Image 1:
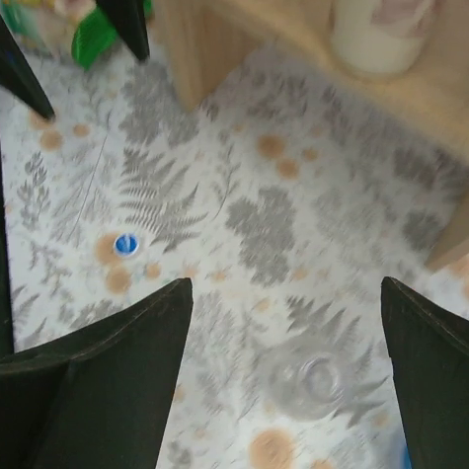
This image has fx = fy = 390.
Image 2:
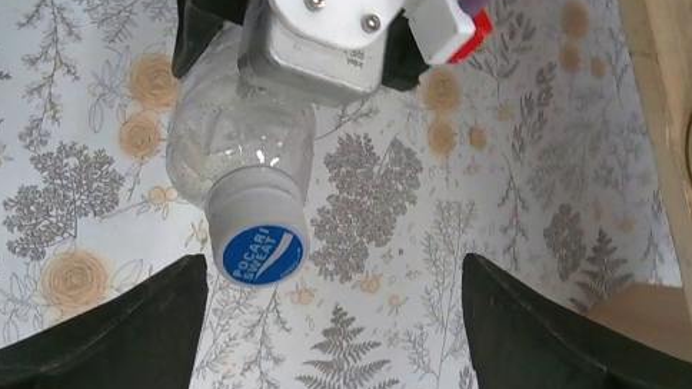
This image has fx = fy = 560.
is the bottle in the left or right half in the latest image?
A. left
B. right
A
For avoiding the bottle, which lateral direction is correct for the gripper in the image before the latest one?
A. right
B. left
B
